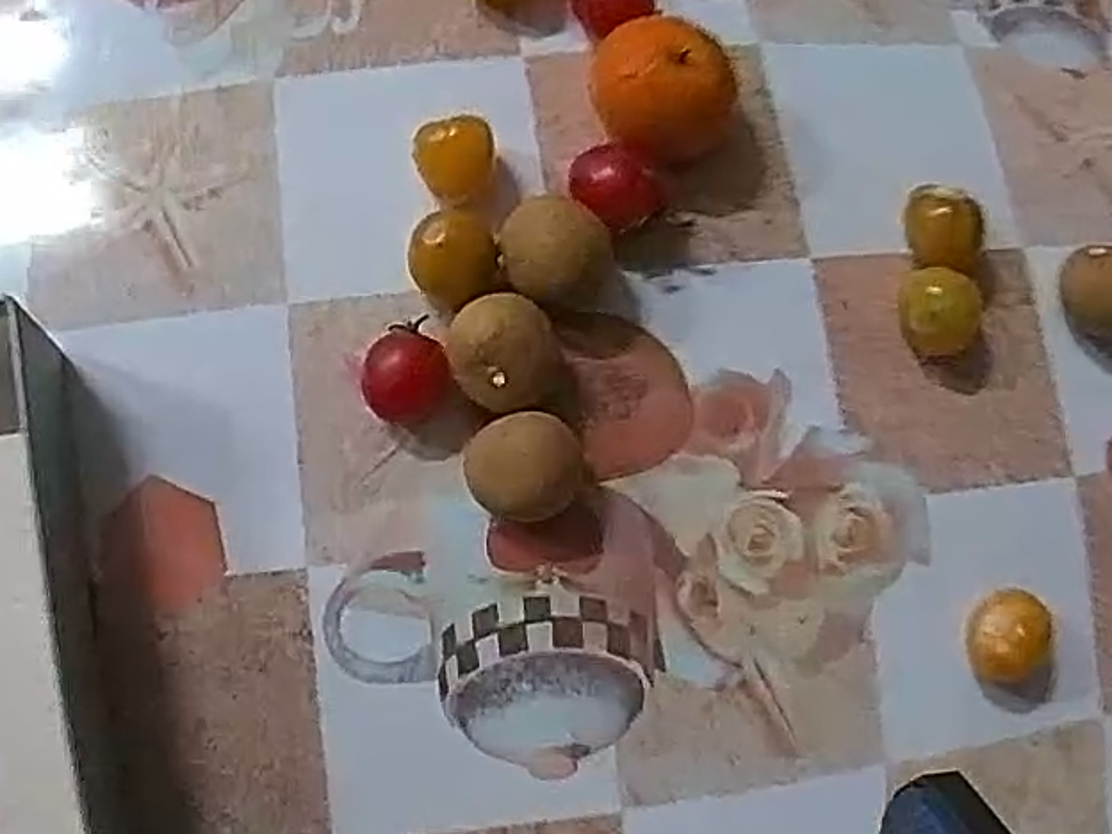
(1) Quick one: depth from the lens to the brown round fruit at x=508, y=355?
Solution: Roughly 238 mm.
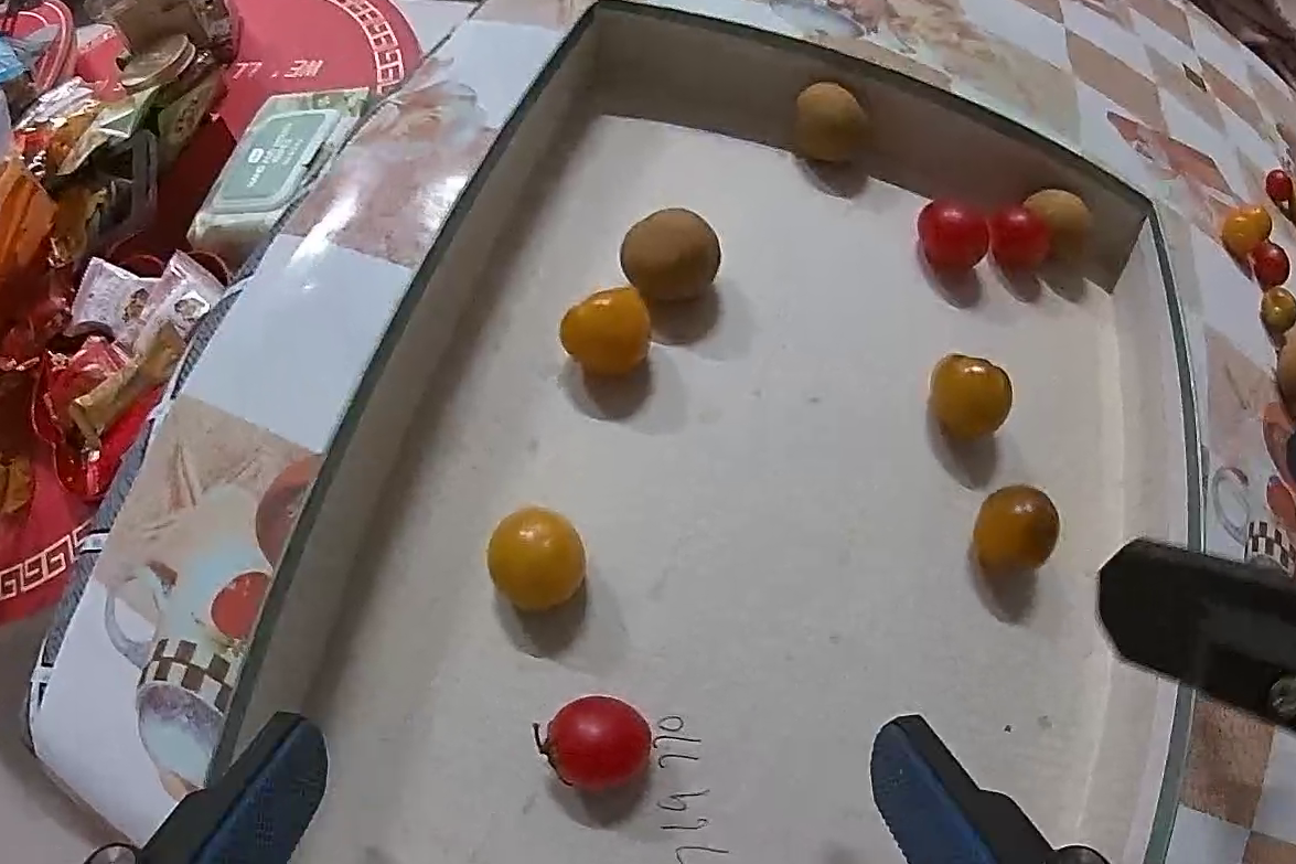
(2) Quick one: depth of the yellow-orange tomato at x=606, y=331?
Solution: Roughly 154 mm.
